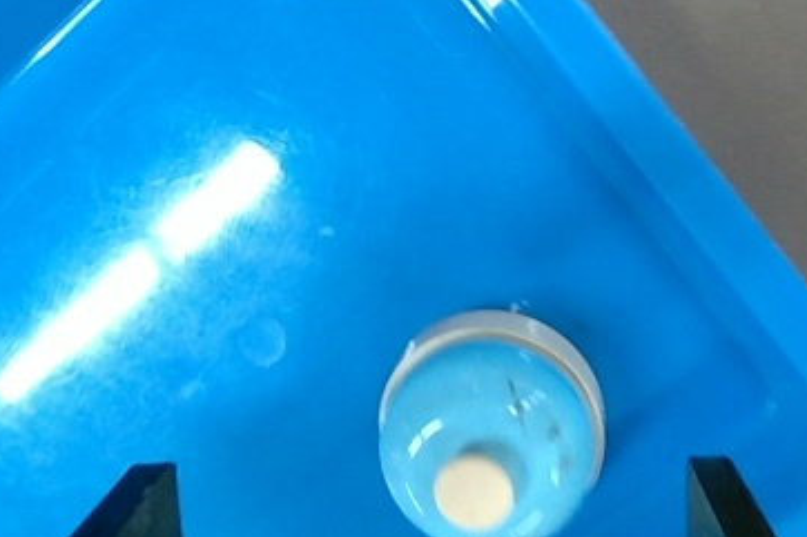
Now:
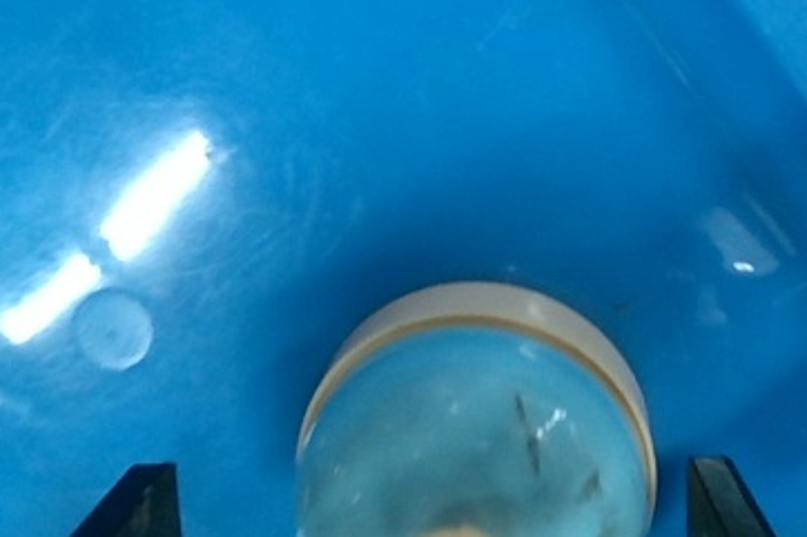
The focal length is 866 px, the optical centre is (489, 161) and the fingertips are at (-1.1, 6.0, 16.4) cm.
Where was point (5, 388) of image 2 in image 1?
[192, 379]
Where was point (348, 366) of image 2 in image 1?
[411, 363]
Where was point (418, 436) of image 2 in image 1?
[451, 404]
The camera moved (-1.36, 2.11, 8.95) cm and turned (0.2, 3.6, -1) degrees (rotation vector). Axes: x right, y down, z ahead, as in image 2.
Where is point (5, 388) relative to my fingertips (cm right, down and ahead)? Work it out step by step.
Match in image 1: (192, 379)
Lens distortion: small
With the camera's turn undone = (192, 379) rotated by (-0.2, -3.6, 1) degrees = (126, 382)
Shift in x = 126 - 5 = 121 px
Pixels from centre = 126 - 489 = -363 px
Depth = (focal length × move right - pixels from centre × move ahead) / shift = (866 × (-1.36) - (-363) × 8.95) / 121 = (-1177.76 - (-3248.85)) / 121 = 2071.09 / 121 = 17.1 cm
Right of the camera = (x - centre x) × depth / focal length = (5 - 489) × 17.1 / 866 = -9.6 cm
Down from the camera = (y - centre y) × depth / focal length = (388 - 161) × 17.1 / 866 = 4.5 cm
From the fingertips = (right, down, depth) - fingertips = (-9.6, 4.5, 17.1) - (-1.1, 6.0, 16.4) = (-8.5, -1.5, 0.7) cm
Would the fingertips close on that exact spot? no
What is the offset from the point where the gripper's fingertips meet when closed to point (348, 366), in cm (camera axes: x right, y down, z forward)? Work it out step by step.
Match in image 1: (411, 363)
Lens distortion: small
With the camera's turn undone = (411, 363) rotated by (-0.2, -3.6, 1) degrees = (352, 366)
Shift in x = 352 - 348 = 4 px, too small to triangulate
Depth ≈ 14.5 cm
Right of the camera = (x - centre x) × depth / focal length = (348 - 489) × 14.5 / 866 = -2.4 cm
Down from the camera = (y - centre y) × depth / focal length = (366 - 161) × 14.5 / 866 = 3.4 cm
From the fingertips = (right, down, depth) - fingertips = (-2.4, 3.4, 14.5) - (-1.1, 6.0, 16.4) = (-1.3, -2.6, -1.9) cm
Would the fingertips close on that exact spot? no
